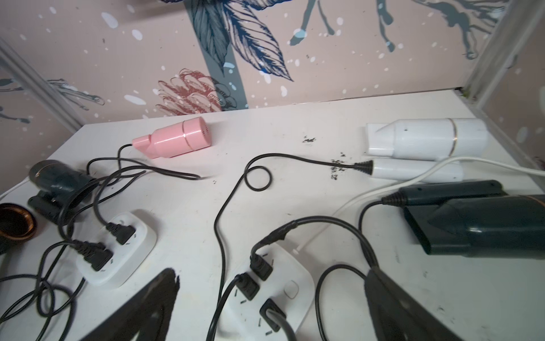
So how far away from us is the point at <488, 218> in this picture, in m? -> 0.212 meters
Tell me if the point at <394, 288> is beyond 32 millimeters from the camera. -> yes
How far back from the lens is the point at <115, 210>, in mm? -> 395 millimeters
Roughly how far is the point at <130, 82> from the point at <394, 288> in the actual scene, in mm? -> 742 millimeters
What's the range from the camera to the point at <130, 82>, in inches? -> 22.5 inches
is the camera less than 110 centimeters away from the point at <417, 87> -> yes
